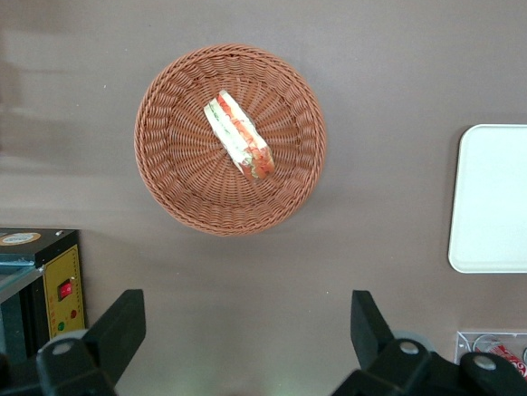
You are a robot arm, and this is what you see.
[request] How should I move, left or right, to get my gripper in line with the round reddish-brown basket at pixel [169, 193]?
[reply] left
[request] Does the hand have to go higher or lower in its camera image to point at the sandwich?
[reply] up
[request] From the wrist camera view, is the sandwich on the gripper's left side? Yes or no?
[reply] yes
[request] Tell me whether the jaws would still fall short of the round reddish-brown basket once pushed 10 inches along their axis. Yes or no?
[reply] yes
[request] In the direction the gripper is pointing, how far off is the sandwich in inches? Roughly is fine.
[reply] 13 inches
